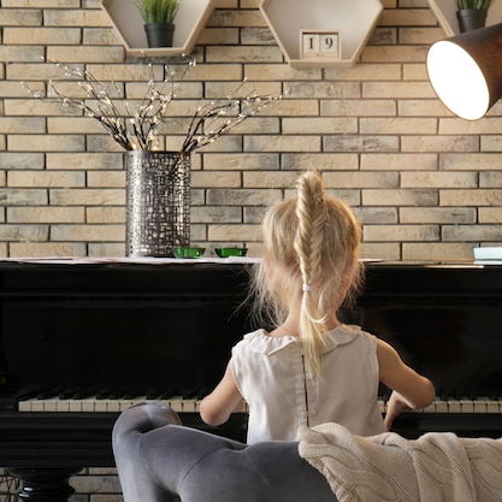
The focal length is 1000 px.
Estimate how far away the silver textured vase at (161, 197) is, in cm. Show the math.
Edges: (158, 150), (157, 256)
Real span: about 29.5 cm
Span in pixels = sqrt((158 - 157)^2 + (256 - 150)^2) = 106 px
Distance = focal length * real span / span in pixels = 1000 * 29.5 / 106 = 278.3 cm
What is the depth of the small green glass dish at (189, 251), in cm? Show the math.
Edges: (174, 252), (204, 252)
Real span: about 8.1 cm
Span in pixels = 204 - 174 = 30 px
Distance = focal length * real span / span in pixels = 1000 * 8.1 / 30 = 270.0 cm
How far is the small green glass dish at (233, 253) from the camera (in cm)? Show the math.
Edges: (214, 252), (247, 251)
Real span: about 8.7 cm
Span in pixels = sqrt((247 - 214)^2 + (252 - 251)^2) = 33 px
Distance = focal length * real span / span in pixels = 1000 * 8.7 / 33 = 263.6 cm
